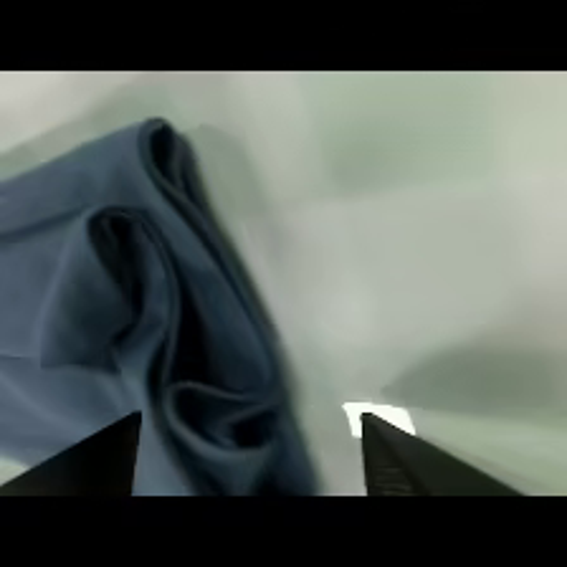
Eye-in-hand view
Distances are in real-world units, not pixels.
* **the spot at [545, 449] distance from the spot at [423, 477]:** 1.3 in
* **camera proximity the spot at [363, 477] vs the spot at [423, 477]:** the spot at [423, 477]
* **viewer distance to the spot at [180, 148]:** 7.0 in
* **the spot at [545, 449] camera distance:** 5.9 in
